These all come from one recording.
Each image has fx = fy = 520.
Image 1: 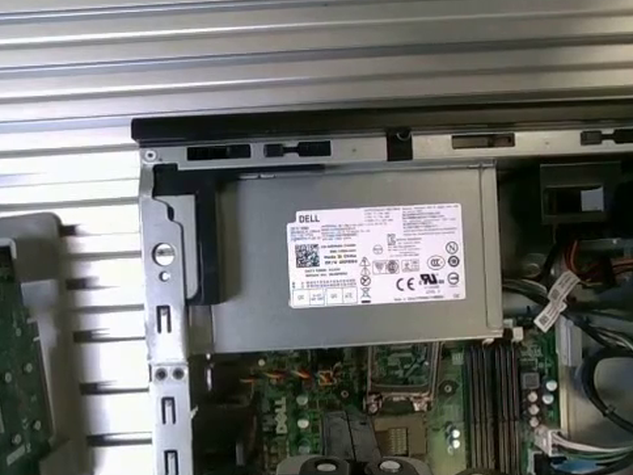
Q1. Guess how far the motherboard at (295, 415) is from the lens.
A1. Around 14.4 inches.

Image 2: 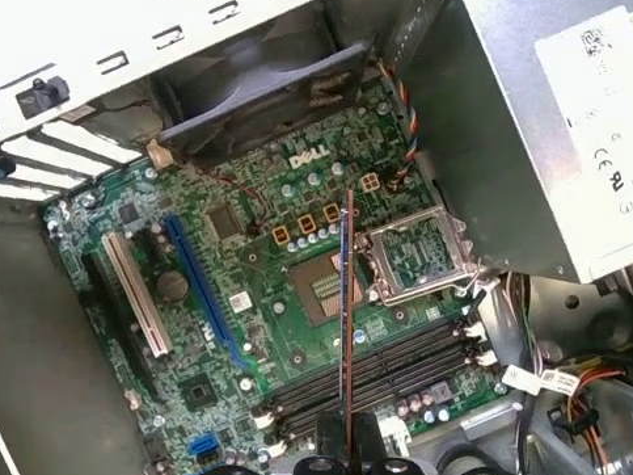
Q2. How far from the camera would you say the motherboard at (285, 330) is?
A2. Around 13.7 inches.

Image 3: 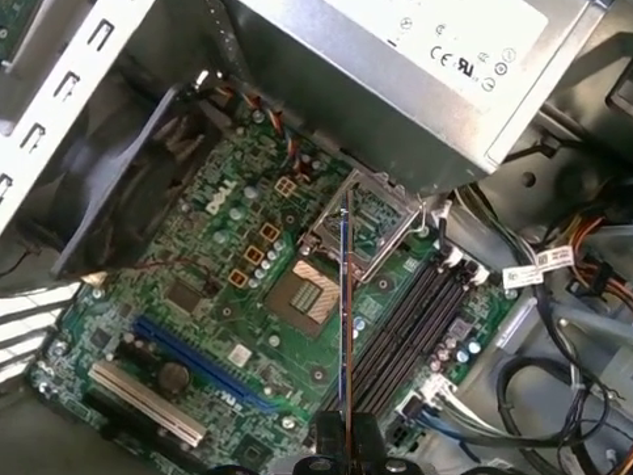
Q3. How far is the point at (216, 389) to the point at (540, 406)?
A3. Around 8.9 inches.

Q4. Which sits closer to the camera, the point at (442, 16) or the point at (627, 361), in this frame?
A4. The point at (442, 16).

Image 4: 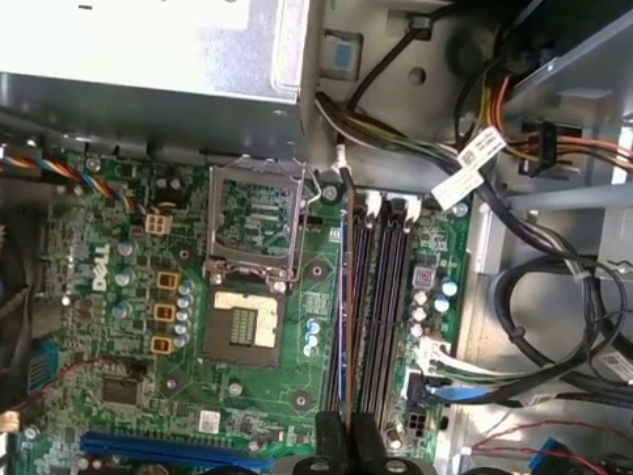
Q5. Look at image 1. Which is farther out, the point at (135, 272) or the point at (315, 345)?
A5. The point at (135, 272).

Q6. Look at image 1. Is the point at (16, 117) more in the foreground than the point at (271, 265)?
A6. No.

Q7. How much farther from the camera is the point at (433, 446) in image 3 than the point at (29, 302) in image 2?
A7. 2.3 inches.

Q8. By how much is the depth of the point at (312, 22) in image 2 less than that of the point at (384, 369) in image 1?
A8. 6.2 inches.

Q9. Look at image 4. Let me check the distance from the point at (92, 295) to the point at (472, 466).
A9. Around 9.6 inches.

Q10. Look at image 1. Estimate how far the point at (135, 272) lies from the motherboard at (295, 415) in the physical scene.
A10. Around 6.2 inches.

